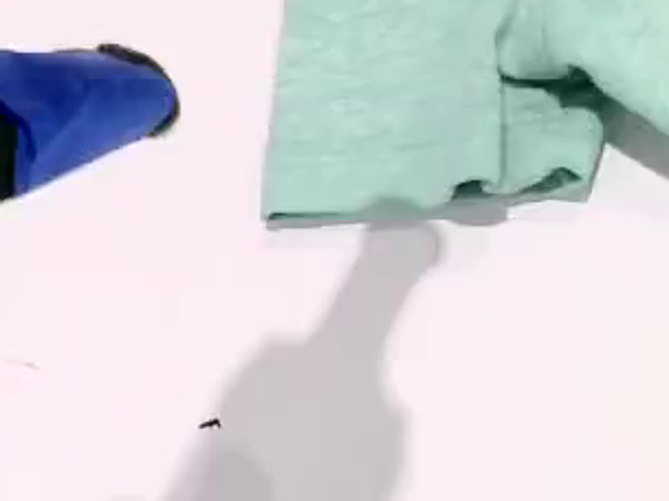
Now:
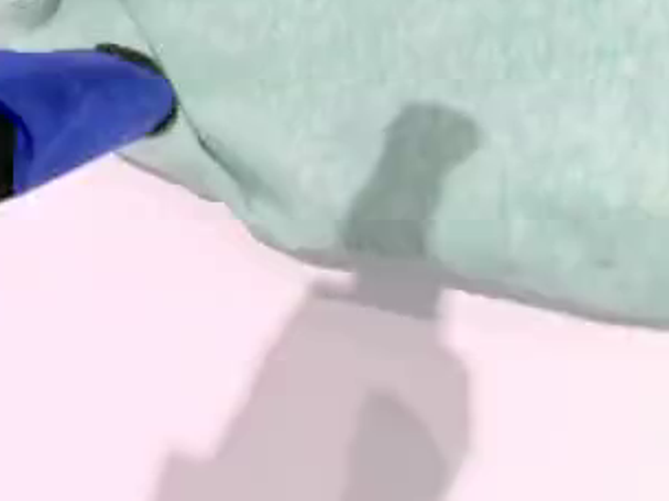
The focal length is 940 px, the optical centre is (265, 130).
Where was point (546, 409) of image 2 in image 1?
out of view
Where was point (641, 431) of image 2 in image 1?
out of view
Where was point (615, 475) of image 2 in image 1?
out of view
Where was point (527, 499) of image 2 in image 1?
out of view
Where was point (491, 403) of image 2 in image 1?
out of view
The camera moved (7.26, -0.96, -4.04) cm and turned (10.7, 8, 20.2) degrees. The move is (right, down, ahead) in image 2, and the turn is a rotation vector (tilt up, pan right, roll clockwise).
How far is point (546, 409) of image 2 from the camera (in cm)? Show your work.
Match in image 1: out of view, so can't triangulate
Depth by eye ~ 15.1 cm
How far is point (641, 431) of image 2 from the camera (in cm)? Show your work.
Match in image 1: out of view, so can't triangulate
Depth by eye ~ 14.3 cm
